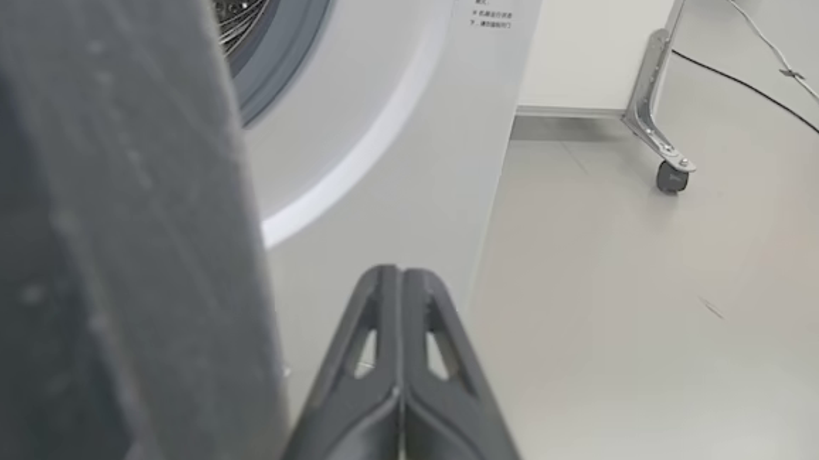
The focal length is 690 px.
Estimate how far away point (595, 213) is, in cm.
111.8
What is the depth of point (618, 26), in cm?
117.1
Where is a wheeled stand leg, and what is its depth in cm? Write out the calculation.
Position in the image: (641, 111)
Endpoints: (643, 59), (667, 192)
Size in the image = √((667 − 643)² + (192 − 59)²) = 135 px
Physical size ≈ 24.8 cm
Distance from the camera = focal length × physical size / size in the image = 690 × 24.8 / 135 = 126.8 cm
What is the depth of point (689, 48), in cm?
190.5
